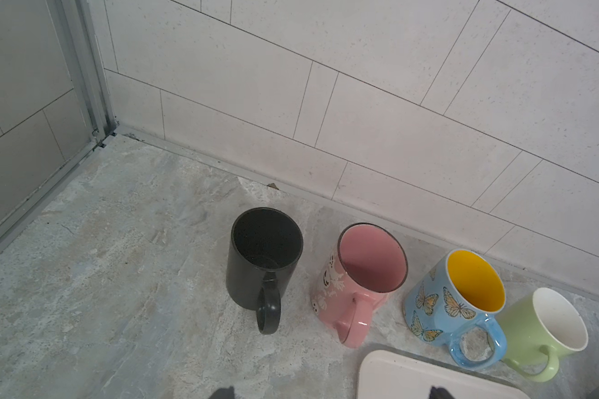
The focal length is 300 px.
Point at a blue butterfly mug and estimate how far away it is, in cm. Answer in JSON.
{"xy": [455, 300], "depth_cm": 36.3}
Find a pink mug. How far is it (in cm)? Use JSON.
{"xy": [343, 296], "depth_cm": 34.1}
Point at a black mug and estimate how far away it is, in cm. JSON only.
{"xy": [265, 251], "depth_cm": 40.2}
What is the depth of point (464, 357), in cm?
41.5
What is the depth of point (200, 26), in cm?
39.6
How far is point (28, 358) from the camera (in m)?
0.29
